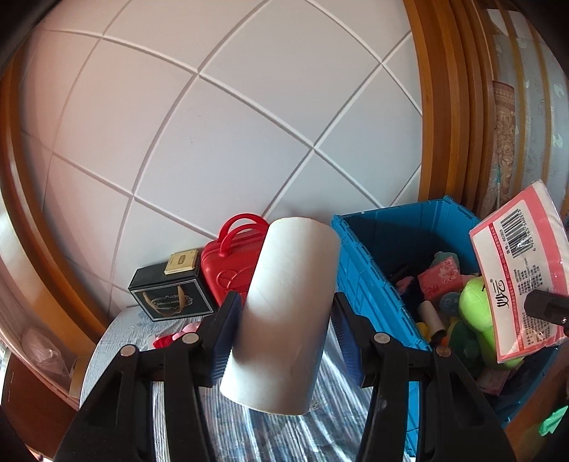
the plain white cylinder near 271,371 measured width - 4 cm.
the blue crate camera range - 58 cm.
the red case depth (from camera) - 57 cm.
